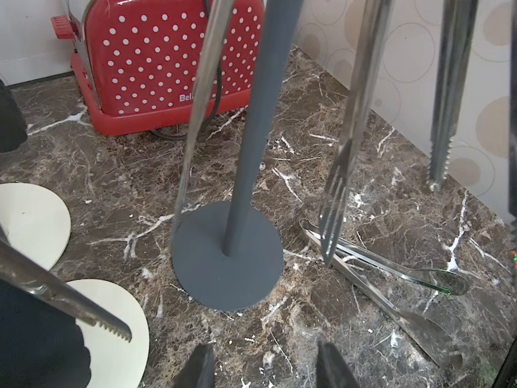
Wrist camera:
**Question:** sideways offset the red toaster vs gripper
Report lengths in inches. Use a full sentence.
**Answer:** Lining my fingers up with the red toaster takes a sideways move of 5.7 in left.

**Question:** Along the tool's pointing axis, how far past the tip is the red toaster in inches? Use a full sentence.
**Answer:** The fingertips would draw even with the red toaster after a forward move of 12.7 in.

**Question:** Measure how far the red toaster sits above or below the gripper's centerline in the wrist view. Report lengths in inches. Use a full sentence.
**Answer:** In tool coordinates, the vertical delta from the gripper's pointing axis to the red toaster is 3.8 in up.

